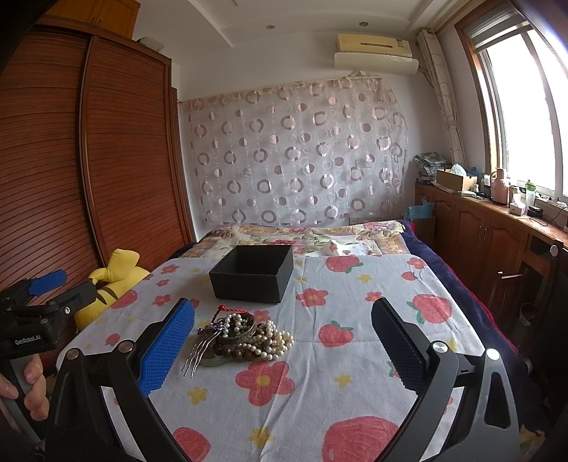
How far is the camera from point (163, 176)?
1.187m

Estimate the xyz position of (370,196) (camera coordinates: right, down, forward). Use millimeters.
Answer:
(882, -436, 2059)

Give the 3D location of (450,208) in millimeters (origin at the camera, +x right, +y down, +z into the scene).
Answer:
(1326, -246, 1346)

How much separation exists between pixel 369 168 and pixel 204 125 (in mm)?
1786

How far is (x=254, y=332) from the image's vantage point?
10.82 inches

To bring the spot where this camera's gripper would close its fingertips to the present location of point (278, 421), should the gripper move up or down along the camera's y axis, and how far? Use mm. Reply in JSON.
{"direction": "down", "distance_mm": 146}

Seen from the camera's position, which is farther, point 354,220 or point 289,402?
point 354,220

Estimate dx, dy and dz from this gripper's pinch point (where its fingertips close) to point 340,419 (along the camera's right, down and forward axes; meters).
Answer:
(0.056, 0.142, 0.028)

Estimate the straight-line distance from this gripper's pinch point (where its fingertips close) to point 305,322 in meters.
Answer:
0.204

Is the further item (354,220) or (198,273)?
(354,220)

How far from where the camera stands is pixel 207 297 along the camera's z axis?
396 millimetres

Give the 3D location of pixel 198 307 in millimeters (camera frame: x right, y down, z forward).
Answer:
(-154, 124, 364)

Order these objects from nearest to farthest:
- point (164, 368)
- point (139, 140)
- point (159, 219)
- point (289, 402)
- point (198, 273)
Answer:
point (164, 368) < point (289, 402) < point (198, 273) < point (139, 140) < point (159, 219)

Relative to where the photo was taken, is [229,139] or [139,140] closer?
[139,140]

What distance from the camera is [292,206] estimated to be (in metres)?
2.234

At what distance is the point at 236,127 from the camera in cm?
200.9

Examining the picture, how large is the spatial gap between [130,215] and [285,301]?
39.02 inches

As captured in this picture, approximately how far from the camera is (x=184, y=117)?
2012 millimetres

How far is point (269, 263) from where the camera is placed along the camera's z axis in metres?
0.463

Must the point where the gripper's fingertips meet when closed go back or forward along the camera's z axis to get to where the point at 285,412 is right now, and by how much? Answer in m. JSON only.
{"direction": "forward", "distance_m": 0.045}

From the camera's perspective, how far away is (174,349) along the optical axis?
0.278 feet

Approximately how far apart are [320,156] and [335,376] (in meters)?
2.071

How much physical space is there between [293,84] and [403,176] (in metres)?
1.456

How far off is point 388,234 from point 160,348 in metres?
1.359

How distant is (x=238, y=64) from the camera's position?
1765 mm

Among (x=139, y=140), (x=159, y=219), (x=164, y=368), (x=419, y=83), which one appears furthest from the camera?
(x=419, y=83)

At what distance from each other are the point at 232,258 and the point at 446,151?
2.376 m
